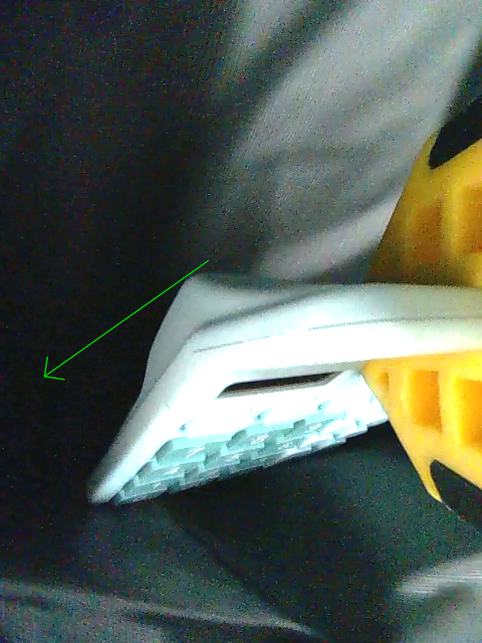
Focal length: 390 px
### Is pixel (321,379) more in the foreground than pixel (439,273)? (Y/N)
N.

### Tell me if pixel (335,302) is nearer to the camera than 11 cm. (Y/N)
Y.

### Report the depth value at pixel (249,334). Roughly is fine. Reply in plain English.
6 cm.

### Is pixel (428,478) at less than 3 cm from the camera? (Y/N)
N.

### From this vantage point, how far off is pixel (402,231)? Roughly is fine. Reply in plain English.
Estimated at 7 cm.

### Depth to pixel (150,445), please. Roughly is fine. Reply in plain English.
9 cm, roughly.

